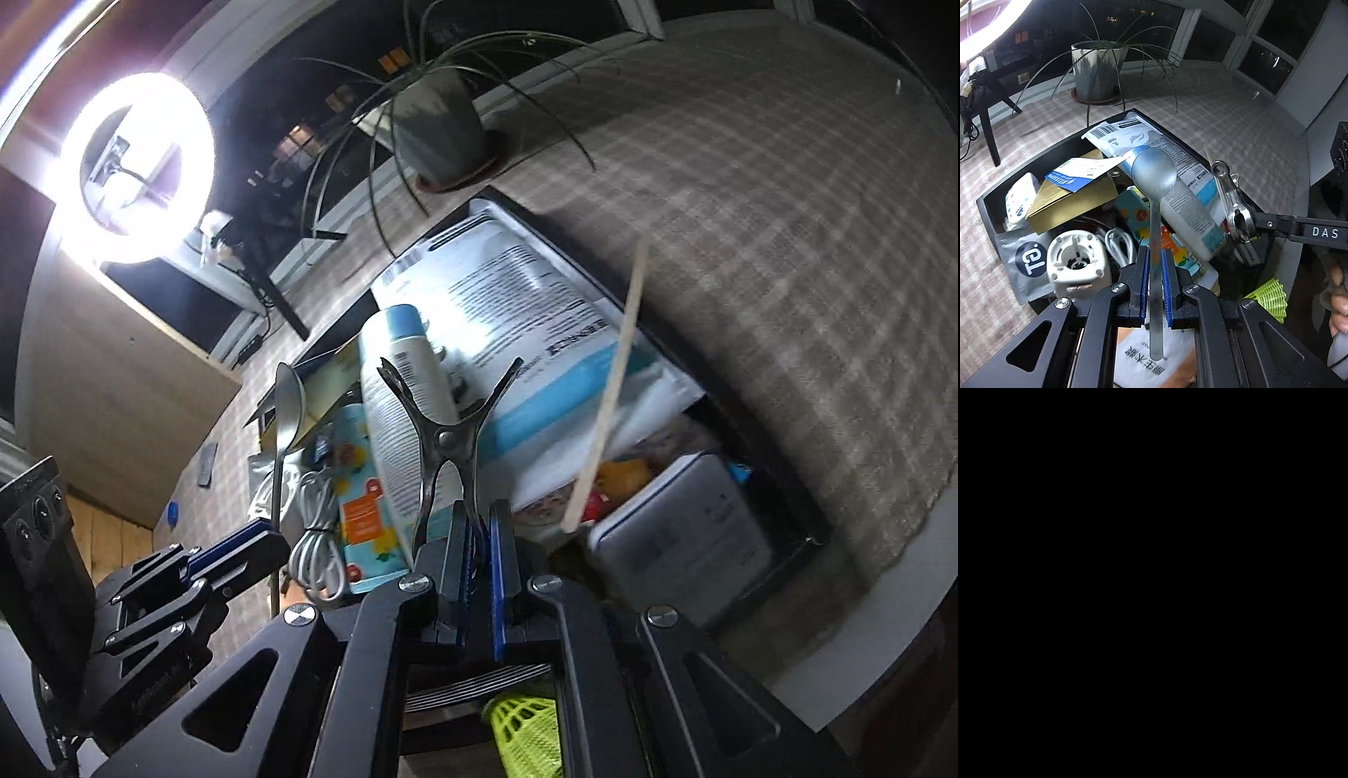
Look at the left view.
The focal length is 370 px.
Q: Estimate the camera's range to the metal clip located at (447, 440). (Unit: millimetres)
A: Approximately 137 mm.
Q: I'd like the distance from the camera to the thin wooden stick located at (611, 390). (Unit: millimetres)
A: About 167 mm.
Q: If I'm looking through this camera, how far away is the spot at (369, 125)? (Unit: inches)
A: Around 11.9 in.
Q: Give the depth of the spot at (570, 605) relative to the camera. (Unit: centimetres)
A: About 7.0 cm from the camera.
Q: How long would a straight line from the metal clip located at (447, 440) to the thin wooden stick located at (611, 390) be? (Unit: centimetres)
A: About 8.3 cm, straight-line.
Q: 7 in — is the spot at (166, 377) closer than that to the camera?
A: No
